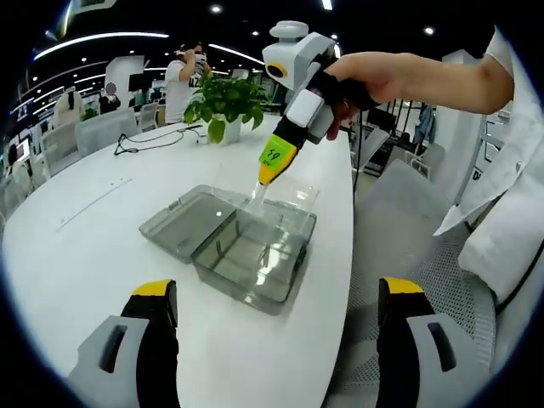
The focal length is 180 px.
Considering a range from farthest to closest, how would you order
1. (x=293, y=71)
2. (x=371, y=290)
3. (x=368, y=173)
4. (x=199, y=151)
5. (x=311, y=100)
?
(x=368, y=173) → (x=199, y=151) → (x=371, y=290) → (x=293, y=71) → (x=311, y=100)

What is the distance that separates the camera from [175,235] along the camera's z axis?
228mm

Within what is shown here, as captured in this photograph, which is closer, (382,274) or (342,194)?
(382,274)

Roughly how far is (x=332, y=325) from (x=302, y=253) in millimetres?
102

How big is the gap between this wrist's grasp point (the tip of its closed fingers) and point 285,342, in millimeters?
101

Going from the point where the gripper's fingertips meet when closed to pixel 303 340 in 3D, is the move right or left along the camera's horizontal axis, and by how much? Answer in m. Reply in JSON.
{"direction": "right", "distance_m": 0.027}

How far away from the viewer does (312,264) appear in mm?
253

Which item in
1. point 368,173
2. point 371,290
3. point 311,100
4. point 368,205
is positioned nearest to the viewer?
point 311,100

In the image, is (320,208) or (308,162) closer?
(320,208)

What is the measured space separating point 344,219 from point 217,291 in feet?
0.924

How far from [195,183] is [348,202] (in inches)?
14.87

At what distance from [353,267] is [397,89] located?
27.5 cm

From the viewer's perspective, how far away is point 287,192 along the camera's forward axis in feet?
1.378

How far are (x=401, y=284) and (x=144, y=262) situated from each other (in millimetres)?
299

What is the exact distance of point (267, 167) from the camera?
16.4cm

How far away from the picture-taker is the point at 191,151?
0.587 m

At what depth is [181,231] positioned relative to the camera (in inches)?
9.28

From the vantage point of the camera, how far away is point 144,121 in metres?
1.978

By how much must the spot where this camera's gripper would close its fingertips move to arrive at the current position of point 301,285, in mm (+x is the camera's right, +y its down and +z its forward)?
(30, 51, 105)

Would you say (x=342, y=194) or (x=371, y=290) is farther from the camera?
(x=342, y=194)

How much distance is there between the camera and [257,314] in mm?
179

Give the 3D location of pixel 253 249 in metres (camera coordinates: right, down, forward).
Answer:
(-0.034, 0.070, 0.263)

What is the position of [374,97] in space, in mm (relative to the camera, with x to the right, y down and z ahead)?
(113, -122, 157)

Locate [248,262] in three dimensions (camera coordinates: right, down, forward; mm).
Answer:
(-39, 84, 241)

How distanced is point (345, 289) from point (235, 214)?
0.640ft

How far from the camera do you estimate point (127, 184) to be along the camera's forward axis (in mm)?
360

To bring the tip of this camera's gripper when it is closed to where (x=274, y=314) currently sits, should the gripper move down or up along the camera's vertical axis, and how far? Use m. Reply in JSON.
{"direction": "down", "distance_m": 0.072}
